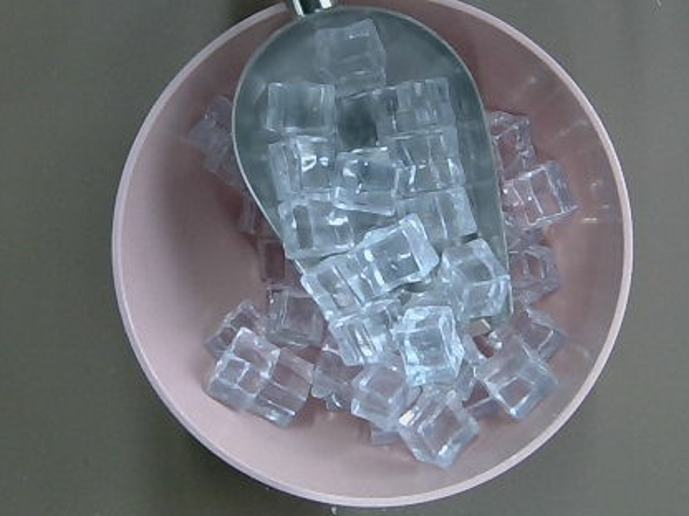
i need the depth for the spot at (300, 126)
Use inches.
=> Estimated at 12.1 in.
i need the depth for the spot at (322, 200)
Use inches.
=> Estimated at 12.1 in.
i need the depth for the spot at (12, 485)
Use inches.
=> Estimated at 16.0 in.
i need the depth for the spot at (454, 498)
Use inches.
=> Estimated at 15.2 in.
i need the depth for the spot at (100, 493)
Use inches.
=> Estimated at 15.8 in.
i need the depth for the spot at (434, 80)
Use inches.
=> Estimated at 11.7 in.
